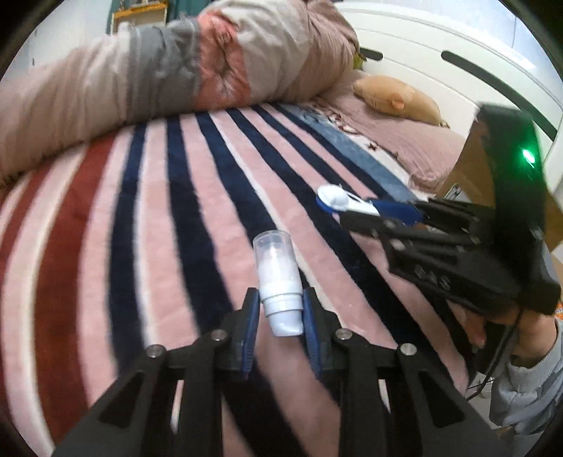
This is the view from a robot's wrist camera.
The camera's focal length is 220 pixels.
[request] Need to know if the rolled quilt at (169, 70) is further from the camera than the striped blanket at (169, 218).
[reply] yes
